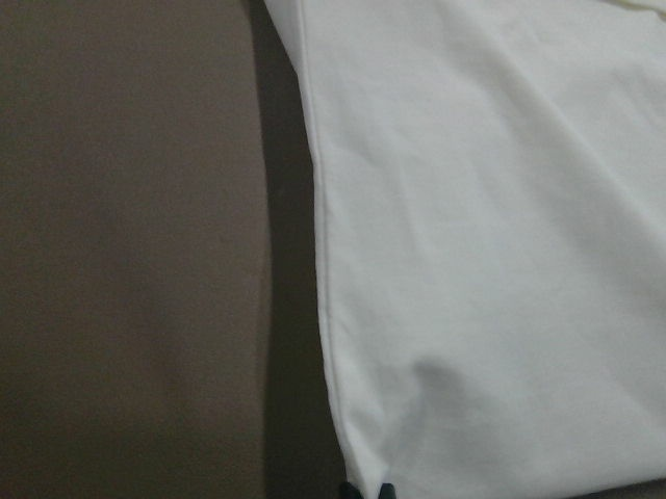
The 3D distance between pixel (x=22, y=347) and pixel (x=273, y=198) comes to 10 cm.
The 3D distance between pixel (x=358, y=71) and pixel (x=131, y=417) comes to 16 cm.
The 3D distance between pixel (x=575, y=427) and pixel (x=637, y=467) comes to 3 cm.
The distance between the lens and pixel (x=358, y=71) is 21 cm.
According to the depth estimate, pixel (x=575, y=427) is 19 cm from the camera.
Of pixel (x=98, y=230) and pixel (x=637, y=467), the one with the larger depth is pixel (x=637, y=467).
